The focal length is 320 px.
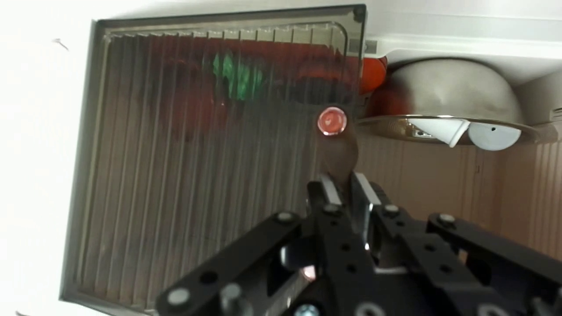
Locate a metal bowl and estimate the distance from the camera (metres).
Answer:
(452, 90), 0.314 metres

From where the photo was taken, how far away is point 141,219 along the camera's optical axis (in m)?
0.242

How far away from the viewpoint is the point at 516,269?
3.89 inches

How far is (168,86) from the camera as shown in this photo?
243 mm

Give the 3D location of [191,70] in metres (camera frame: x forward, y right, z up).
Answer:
(0.240, -0.068, 0.067)

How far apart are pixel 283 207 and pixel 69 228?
0.512ft

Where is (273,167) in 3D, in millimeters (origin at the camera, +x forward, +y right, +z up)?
(228, -6, -6)

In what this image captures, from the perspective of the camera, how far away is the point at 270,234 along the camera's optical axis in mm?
110

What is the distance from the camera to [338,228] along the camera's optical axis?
0.370 ft

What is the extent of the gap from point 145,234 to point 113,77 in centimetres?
12.3

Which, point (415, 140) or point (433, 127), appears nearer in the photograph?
point (433, 127)

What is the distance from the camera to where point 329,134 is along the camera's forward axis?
169 millimetres

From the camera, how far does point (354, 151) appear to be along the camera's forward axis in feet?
0.557

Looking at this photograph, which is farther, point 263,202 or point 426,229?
point 263,202

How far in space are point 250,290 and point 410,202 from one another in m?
0.450

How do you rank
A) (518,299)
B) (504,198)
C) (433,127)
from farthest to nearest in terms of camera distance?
(504,198)
(433,127)
(518,299)

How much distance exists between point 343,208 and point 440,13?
0.158 metres

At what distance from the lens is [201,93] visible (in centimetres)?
23.9
